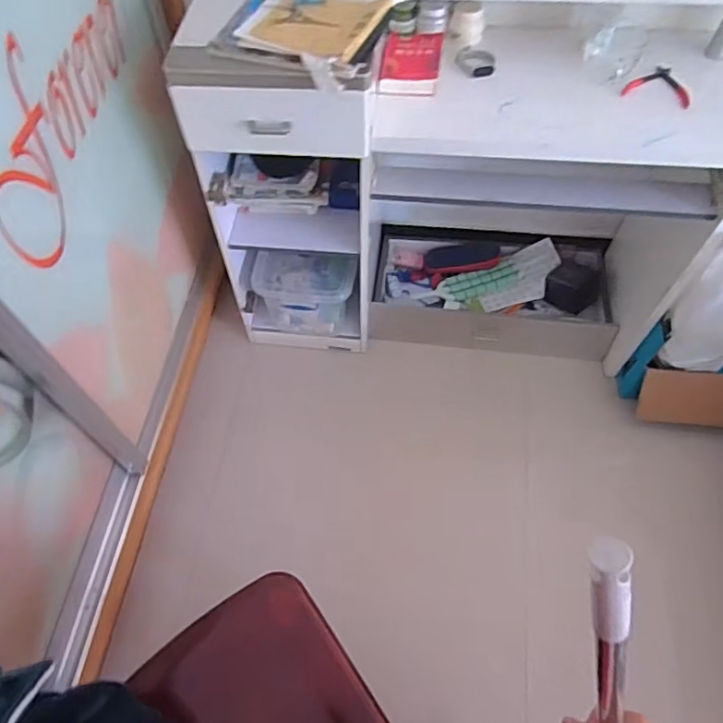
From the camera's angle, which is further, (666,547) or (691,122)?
(666,547)

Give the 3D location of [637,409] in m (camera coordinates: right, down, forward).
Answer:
(0.727, 0.132, 1.527)

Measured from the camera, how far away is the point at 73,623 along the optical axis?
1105mm

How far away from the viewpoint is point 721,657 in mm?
1406

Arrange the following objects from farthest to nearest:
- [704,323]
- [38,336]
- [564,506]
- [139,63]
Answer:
[564,506]
[704,323]
[139,63]
[38,336]

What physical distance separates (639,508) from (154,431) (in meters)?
1.355

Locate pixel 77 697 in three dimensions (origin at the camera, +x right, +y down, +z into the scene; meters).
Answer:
(-0.329, 0.389, 0.600)

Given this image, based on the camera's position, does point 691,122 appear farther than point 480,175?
No

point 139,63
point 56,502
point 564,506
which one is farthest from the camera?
point 564,506

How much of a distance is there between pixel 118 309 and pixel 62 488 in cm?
37.9

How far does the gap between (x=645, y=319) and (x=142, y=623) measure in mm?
1469

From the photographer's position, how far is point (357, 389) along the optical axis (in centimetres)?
167.3

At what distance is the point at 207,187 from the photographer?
116.9cm

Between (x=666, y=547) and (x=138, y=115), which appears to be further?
(x=666, y=547)

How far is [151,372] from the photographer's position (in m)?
1.332

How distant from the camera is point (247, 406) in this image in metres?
1.610

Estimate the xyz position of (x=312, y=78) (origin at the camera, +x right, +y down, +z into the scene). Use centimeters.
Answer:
(-8.2, -44.8, 91.9)

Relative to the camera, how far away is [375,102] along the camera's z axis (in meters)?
1.100

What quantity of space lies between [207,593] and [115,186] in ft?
3.405

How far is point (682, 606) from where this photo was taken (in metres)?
1.526

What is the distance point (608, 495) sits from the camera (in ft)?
5.477

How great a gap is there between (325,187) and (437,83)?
1.078ft

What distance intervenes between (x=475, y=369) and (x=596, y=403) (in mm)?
364
